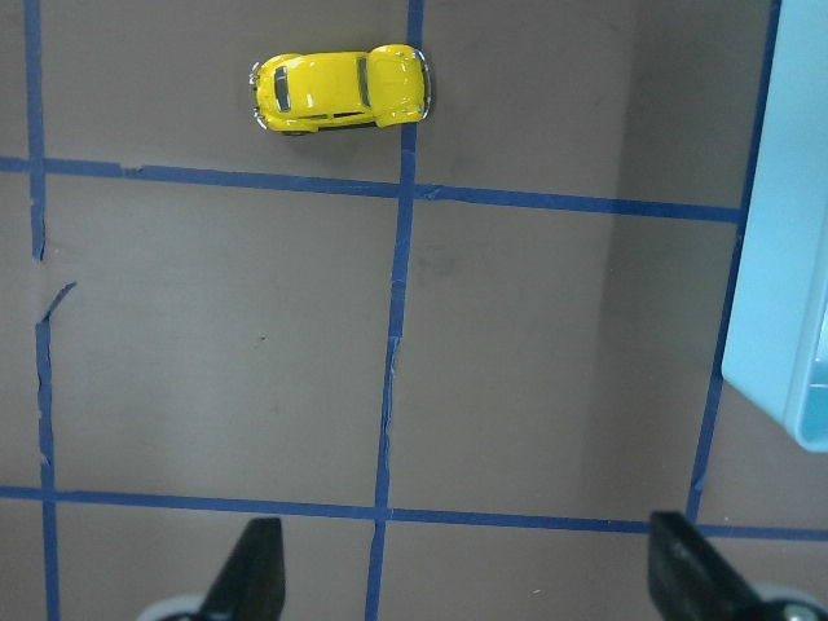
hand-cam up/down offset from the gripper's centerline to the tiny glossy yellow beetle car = 17 centimeters up
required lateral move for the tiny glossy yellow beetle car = left
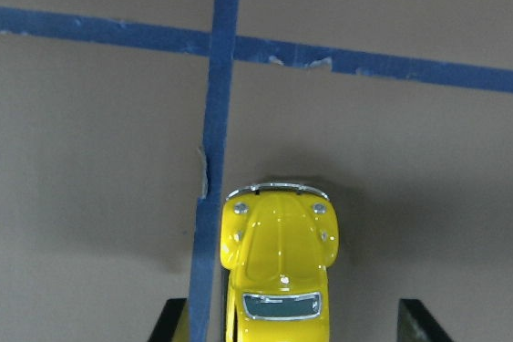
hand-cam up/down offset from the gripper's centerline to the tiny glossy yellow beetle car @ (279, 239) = 3 centimeters up
